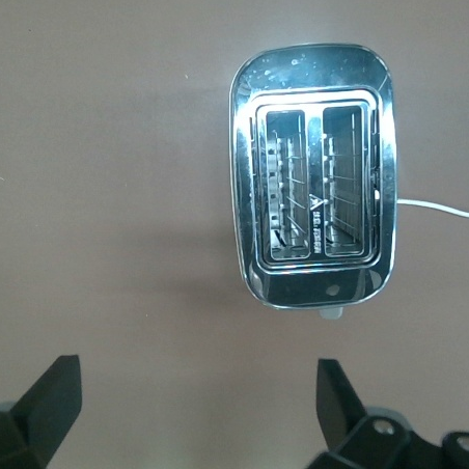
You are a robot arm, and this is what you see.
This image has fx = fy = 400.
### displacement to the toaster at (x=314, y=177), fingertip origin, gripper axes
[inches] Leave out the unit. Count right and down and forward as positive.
(3.7, -3.0, 8.7)

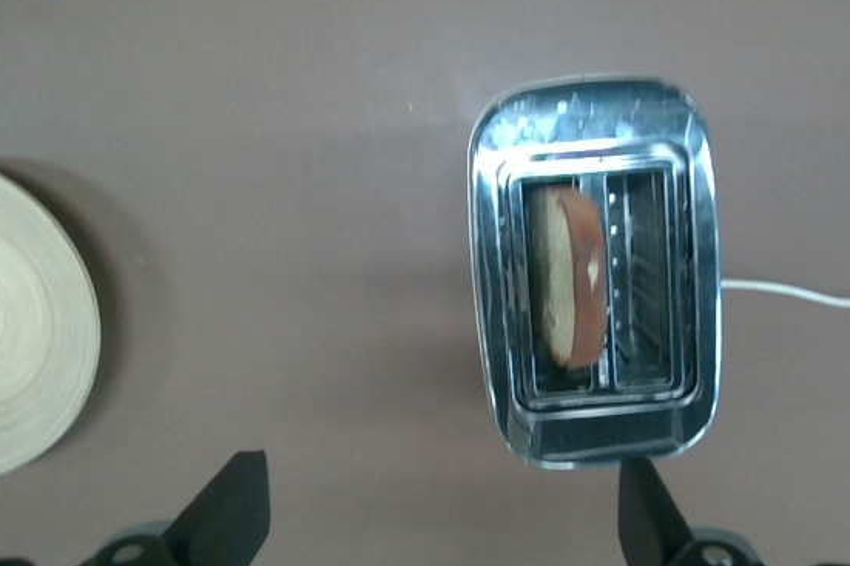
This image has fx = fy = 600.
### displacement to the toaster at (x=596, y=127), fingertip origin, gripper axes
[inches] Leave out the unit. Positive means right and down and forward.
(3.0, -4.4, 8.3)

